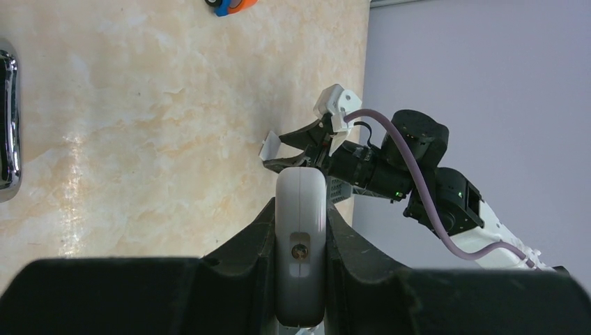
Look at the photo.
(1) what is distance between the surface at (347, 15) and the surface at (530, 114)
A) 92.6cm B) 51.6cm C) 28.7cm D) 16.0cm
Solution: B
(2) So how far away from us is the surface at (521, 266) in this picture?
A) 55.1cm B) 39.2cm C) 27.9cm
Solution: B
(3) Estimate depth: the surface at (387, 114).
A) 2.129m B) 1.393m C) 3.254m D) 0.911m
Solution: D
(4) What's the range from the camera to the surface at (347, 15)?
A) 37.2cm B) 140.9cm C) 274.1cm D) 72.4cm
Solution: D
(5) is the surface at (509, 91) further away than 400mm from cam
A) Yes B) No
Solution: A
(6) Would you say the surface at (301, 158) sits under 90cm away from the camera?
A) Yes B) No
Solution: A
